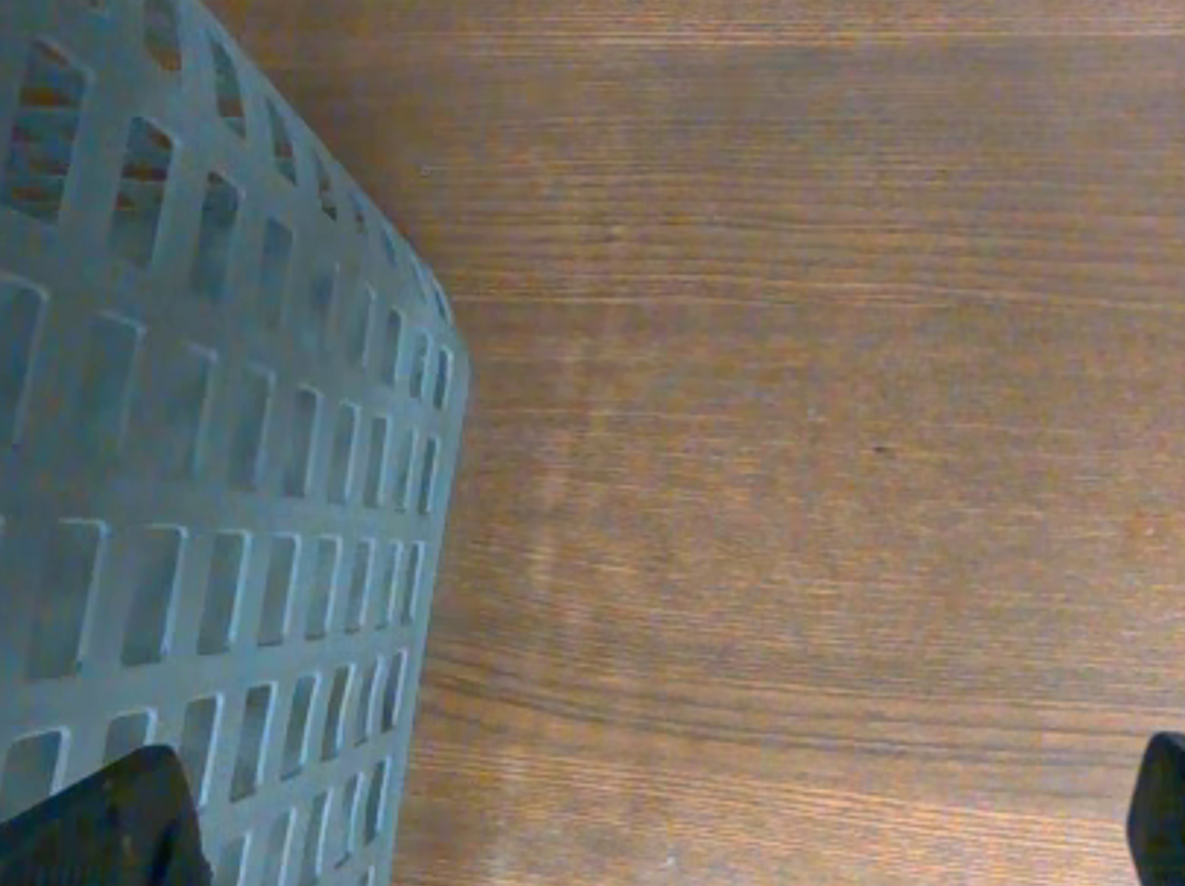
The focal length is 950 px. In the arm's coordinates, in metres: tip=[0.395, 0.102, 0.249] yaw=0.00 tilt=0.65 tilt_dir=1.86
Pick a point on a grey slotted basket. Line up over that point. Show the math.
Grey slotted basket: at (118, 530)
Where the gripper would land: (819, 663)
Error right in the image ≈ -0.114 m
Error up in the image ≈ 0.032 m
Image right, in the arm's axes = (cos(yaw), sin(yaw)) = (cos(0.00), sin(0.00)) = (1.000, 0.000)
Image up, in the arm's axes = (-sin(yaw), cos(yaw)) = (0.000, 1.000)
Move = error right × image right + error up × image up = -0.114 × (1.000, 0.000) + 0.032 × (0.000, 1.000) = (-0.114, 0.032) m
New position = tip + move = (0.395, 0.102) + (-0.114, 0.032) = (0.281, 0.134) m
Length of the move = √((-0.114)² + 0.032²) = 0.118 m
Lined up already (within 0.02 m)? 0.118 ≥ 0.02, so no
